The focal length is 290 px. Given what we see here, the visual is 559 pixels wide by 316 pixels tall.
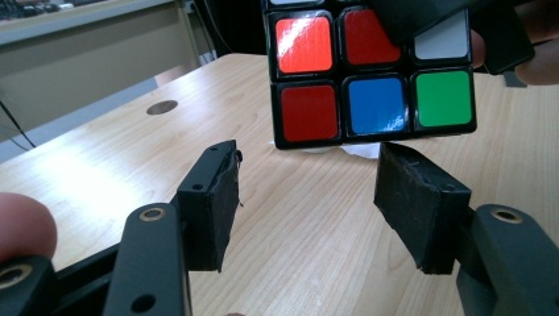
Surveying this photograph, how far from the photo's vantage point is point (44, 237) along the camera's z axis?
6.4cm

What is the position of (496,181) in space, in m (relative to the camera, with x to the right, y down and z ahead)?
(0.177, 0.019, 0.231)

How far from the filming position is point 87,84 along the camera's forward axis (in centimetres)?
140.0

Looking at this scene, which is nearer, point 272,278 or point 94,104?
point 272,278

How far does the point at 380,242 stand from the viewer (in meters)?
0.200

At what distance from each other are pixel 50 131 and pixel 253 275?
1.563 metres

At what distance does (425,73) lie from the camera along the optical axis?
0.303ft

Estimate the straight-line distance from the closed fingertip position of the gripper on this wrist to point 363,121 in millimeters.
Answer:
28

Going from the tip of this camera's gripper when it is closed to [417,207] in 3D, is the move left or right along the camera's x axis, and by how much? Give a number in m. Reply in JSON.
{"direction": "right", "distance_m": 0.028}

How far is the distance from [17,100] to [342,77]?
1.599m

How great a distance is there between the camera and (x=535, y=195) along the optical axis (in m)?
0.215

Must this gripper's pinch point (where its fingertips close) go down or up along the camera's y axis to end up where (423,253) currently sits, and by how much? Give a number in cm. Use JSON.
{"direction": "down", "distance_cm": 2.4}

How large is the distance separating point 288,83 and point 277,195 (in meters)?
0.167

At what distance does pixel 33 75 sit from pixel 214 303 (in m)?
1.526

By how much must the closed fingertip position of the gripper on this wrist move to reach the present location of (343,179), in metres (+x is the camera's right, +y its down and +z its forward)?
(0.048, 0.017, 0.146)

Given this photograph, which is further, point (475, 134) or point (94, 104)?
point (94, 104)

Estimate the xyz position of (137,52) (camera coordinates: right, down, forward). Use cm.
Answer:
(-77.1, -58.0, 155.1)

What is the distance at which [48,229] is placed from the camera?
0.065 metres

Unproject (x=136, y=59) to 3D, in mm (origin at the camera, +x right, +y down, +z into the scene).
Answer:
(-780, -538, 1554)

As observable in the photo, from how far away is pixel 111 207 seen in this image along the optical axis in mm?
270

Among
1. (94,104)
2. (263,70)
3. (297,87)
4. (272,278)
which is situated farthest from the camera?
(94,104)

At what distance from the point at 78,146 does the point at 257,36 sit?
108.5 centimetres

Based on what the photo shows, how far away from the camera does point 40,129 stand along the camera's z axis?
1294mm

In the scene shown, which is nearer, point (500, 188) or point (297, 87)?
point (297, 87)

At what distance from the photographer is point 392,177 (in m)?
0.093

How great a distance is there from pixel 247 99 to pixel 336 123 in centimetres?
34.4

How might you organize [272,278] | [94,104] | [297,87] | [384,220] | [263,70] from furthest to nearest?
[94,104] > [263,70] > [384,220] > [272,278] > [297,87]
